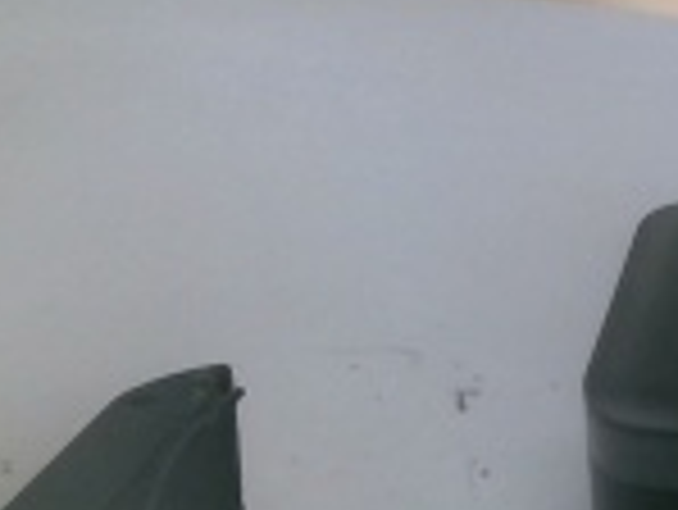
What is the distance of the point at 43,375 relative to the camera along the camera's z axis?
26.7 cm

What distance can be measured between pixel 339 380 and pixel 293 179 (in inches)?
4.17

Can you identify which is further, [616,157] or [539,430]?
[616,157]

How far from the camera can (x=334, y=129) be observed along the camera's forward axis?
1.166 feet

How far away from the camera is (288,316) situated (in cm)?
26.6

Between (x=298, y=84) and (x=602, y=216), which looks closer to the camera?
(x=602, y=216)

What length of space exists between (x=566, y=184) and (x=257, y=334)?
0.337 feet

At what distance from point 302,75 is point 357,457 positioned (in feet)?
0.721

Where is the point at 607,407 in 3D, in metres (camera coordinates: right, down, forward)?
(0.037, 0.021, 0.133)

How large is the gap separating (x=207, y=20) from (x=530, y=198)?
234mm

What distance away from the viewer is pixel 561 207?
28.3cm

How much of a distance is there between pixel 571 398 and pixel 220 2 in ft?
1.087

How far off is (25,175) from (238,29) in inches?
5.05

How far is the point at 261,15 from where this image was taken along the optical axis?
1.531ft

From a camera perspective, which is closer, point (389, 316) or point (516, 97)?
point (389, 316)

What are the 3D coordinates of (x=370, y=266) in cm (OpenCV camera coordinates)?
(1.0, 0.4, 27.7)

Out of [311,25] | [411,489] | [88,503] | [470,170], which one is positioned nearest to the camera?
[88,503]

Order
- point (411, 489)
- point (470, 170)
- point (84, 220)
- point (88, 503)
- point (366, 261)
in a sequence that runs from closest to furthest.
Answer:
point (88, 503)
point (411, 489)
point (366, 261)
point (470, 170)
point (84, 220)

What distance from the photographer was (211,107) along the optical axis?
39.3cm

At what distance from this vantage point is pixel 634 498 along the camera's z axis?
0.443 ft

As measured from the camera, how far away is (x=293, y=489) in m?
0.211

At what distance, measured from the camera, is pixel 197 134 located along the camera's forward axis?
1.230 feet

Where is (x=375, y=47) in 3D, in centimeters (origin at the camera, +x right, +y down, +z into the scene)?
(1.7, -8.2, 41.2)
